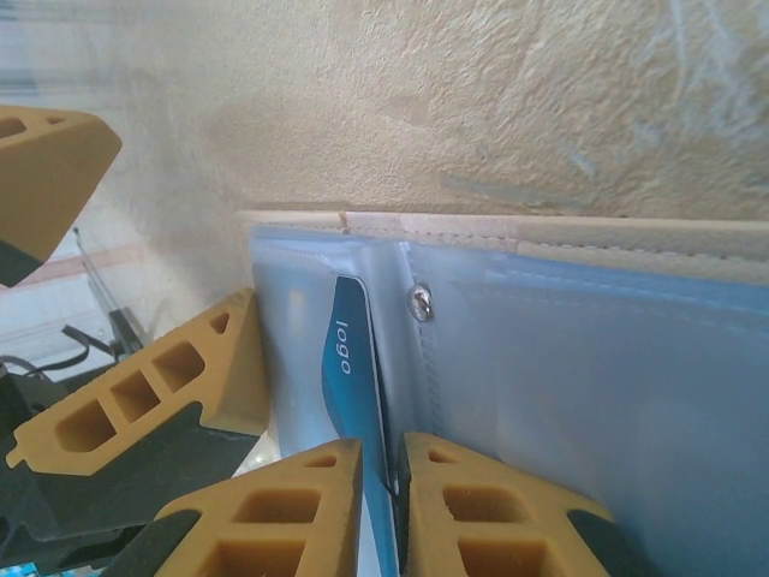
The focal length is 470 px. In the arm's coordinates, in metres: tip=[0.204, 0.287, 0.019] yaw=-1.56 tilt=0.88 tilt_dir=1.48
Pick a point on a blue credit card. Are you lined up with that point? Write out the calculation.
Blue credit card: at (351, 372)
Going straight down, the gripper lands at: (418, 437)
Error right in the image ≈ -0.019 m
Error up in the image ≈ 0.008 m
Image right, in the arm's axes = (cos(yaw), sin(yaw)) = (cos(-1.56), sin(-1.56)) = (0.011, -1.000)
Image up, in the arm's axes = (-sin(yaw), cos(yaw)) = (1.000, 0.011)
Move = error right × image right + error up × image up = -0.019 × (0.011, -1.000) + 0.008 × (1.000, 0.011) = (0.008, 0.019) m
Goal = tip + move = (0.204, 0.287) + (0.008, 0.019) = (0.212, 0.306) m
Distance to move = √(0.008² + 0.019²) = 0.021 m
Lined up (within 0.02 m)? 0.021 ≥ 0.02, so no
